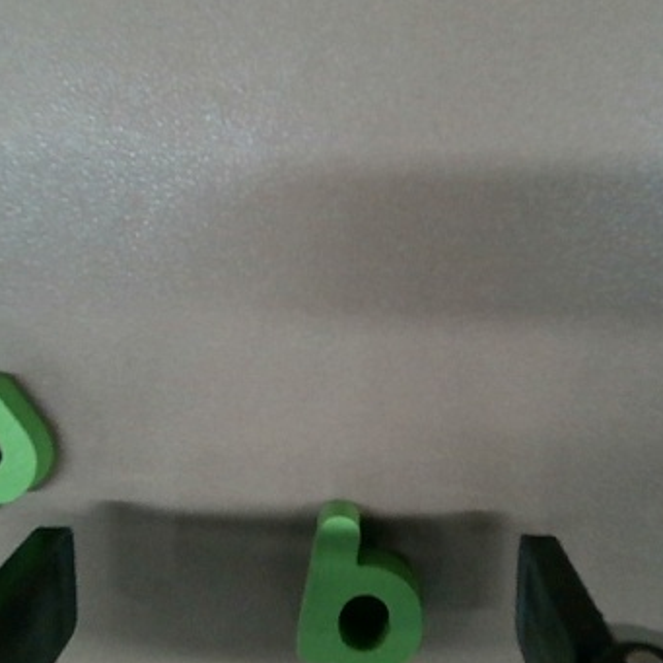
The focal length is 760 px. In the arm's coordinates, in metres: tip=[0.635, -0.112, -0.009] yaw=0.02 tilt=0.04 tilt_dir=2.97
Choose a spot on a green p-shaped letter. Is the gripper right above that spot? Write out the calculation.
Green p-shaped letter: at (358, 595)
Spot straight below the gripper: (297, 569)
Offset right in the image ≈ 0.013 m
Offset up in the image ≈ -0.004 m
Image right, in the arm's axes = (cos(yaw), sin(yaw)) = (cos(0.02), sin(0.02)) = (1.000, 0.020)
Image up, in the arm's axes = (-sin(yaw), cos(yaw)) = (-0.020, 1.000)
Move = offset right · image right + offset up · image up = 0.013 · (1.000, 0.020) + (-0.004) · (-0.020, 1.000) = (0.013, -0.004) m
Goal = tip + move = (0.635, -0.112) + (0.013, -0.004) = (0.648, -0.116) m
Length of the move = √(0.013² + (-0.004)²) = 0.014 m
Lined up (within 0.02 m)? 0.014 < 0.02, so yes
